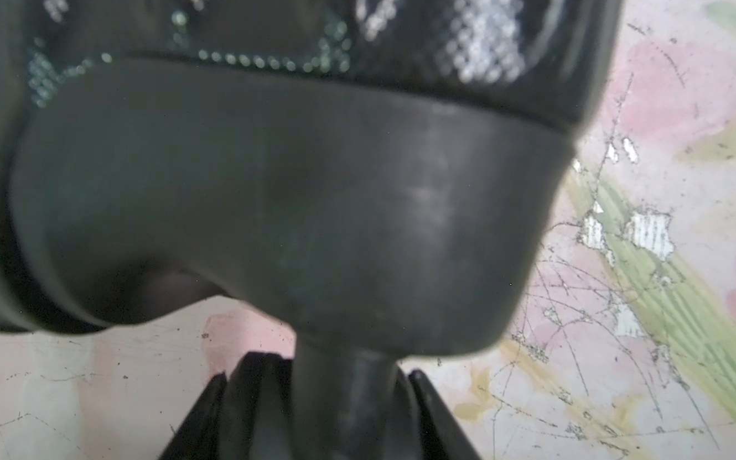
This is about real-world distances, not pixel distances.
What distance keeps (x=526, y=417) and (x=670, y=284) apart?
0.117m

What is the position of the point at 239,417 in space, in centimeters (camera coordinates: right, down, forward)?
(-2.5, 3.4, 7.3)

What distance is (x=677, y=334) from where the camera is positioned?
0.847 feet

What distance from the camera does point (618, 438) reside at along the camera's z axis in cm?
27.0

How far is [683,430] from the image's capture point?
26.5 centimetres

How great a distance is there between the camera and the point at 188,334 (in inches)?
11.76

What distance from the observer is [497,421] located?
0.909 ft

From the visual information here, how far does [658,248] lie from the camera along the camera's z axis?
253 millimetres

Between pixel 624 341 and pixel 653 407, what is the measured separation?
40mm

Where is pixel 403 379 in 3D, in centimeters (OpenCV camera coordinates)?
(0.7, 2.8, 8.2)

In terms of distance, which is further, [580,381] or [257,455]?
[580,381]

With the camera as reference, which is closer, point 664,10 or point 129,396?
point 664,10

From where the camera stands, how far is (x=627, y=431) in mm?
269

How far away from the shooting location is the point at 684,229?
0.250 metres

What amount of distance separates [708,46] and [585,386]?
0.205 m

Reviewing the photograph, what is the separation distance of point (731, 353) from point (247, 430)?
0.977ft

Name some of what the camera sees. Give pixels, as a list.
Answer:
- wheel [280,207]

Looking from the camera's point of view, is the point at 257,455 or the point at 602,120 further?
the point at 602,120
